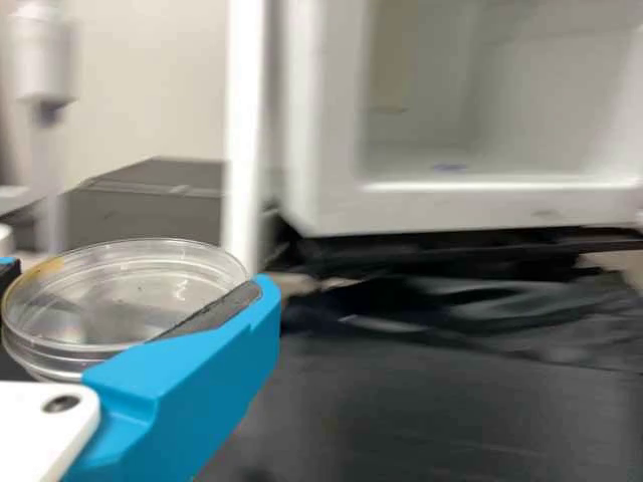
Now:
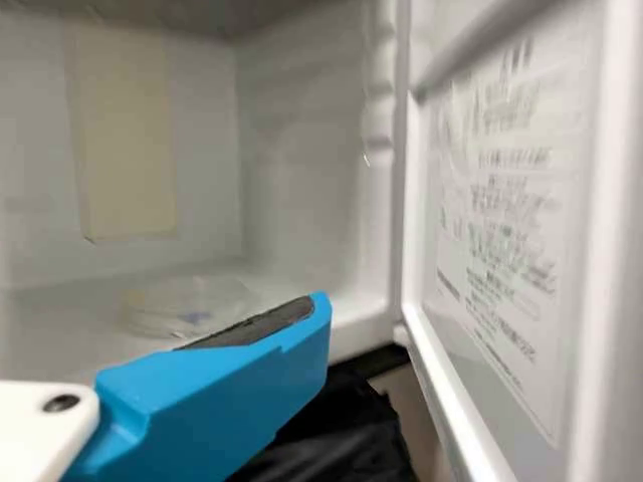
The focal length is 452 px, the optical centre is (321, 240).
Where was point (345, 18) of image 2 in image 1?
out of view
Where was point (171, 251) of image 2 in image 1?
[399, 126]
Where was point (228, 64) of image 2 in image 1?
out of view
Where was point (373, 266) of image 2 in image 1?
[626, 140]
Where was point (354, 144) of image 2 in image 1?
[629, 14]
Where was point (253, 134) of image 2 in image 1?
[499, 15]
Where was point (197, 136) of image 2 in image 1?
[442, 16]
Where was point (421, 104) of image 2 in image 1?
out of view
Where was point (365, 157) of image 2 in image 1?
[639, 29]
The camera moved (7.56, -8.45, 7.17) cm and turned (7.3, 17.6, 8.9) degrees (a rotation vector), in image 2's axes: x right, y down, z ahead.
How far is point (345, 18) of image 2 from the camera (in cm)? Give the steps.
In image 1: out of view, so can't triangulate
Estimated depth: about 39.2 cm
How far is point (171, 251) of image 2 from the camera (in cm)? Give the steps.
In image 1: (399, 126)
Lens distortion: small
With the camera's turn undone = (399, 126) rotated by (-7.3, -17.6, -8.9) degrees = (245, 186)
Parallax in x = 245 - 171 = 74 px
Pixels from centre = 245 - 321 = -76 px
Depth = (focal length * move right - pixels from centre * move ahead) / parallax = (452 * 7.56 - (-76) * 7.17) / 74 = (3417.12 - (-544.92)) / 74 = 3962.04 / 74 = 53.5 cm
